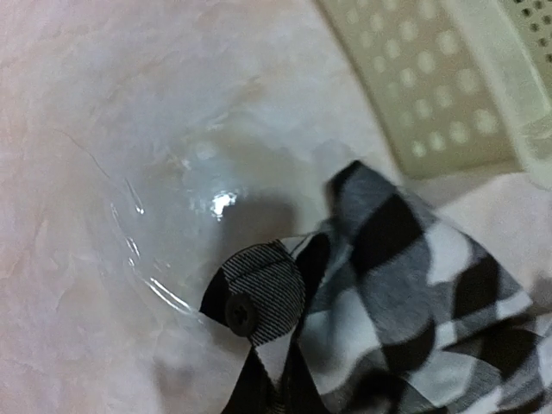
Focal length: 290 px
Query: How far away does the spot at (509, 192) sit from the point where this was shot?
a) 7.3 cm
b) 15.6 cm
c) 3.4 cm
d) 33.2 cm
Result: b
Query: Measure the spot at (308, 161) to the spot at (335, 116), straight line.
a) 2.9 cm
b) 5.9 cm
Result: a
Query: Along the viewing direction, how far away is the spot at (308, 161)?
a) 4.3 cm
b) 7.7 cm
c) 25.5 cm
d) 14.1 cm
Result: d
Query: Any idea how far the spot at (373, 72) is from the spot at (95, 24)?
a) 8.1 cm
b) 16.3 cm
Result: b
